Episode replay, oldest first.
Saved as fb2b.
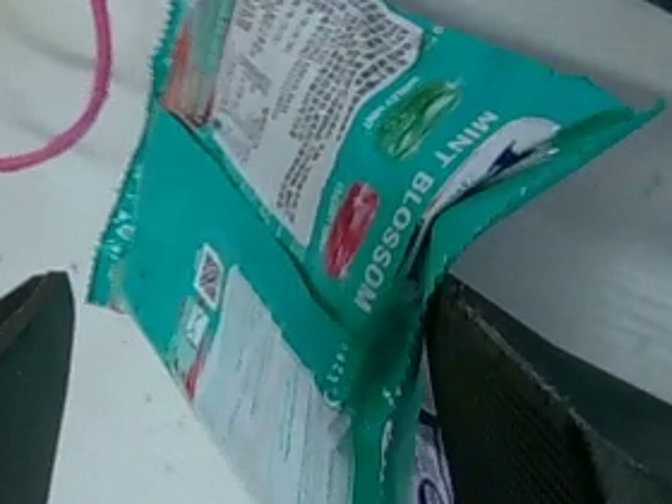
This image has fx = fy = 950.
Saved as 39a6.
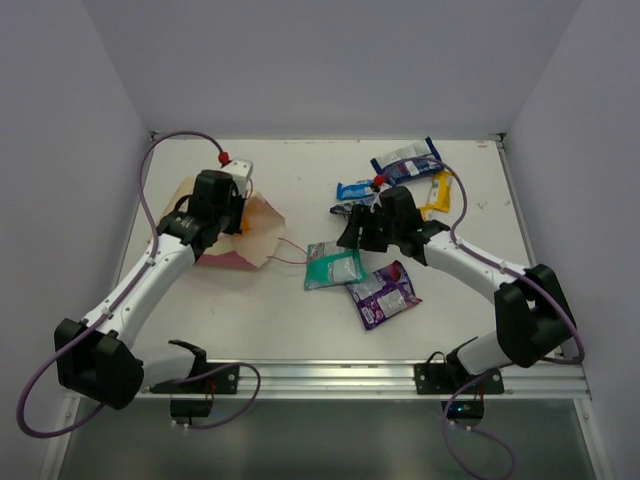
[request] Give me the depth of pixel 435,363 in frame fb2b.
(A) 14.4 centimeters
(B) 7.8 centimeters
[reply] A
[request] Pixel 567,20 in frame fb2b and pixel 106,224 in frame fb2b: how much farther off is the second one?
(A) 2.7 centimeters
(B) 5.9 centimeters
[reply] B
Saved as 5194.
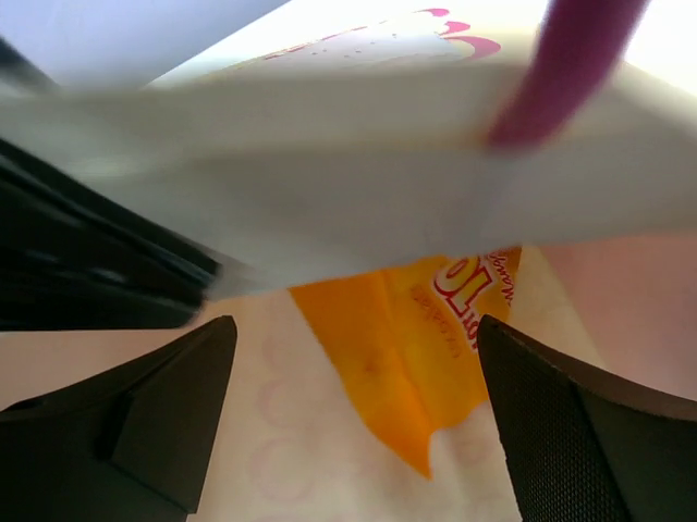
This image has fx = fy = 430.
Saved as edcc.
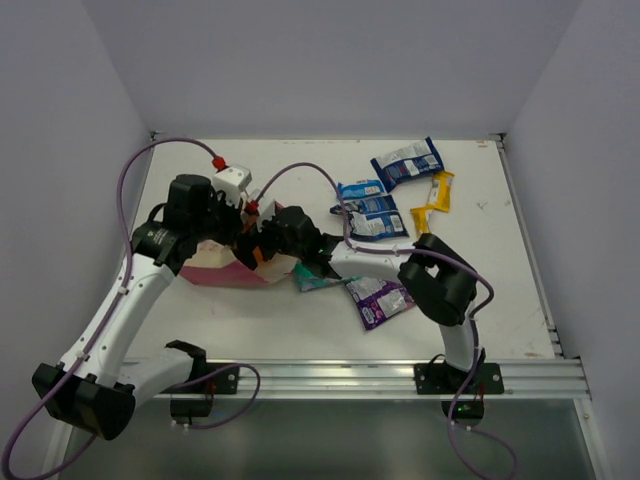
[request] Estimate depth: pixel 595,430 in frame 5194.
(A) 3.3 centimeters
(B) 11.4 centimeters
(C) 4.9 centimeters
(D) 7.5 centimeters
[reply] D
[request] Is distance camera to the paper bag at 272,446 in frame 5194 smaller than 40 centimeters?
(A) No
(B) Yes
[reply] B
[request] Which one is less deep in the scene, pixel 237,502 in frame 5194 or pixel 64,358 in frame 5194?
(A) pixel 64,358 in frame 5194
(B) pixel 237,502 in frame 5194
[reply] B
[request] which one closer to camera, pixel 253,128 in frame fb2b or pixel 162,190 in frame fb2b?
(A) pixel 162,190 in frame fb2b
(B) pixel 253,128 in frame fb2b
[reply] B
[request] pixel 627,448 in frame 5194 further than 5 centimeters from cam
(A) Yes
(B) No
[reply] A
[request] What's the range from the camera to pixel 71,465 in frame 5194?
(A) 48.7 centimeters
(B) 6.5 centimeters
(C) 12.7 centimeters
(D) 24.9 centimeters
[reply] B
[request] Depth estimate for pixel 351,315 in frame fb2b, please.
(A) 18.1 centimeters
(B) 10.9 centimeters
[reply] A
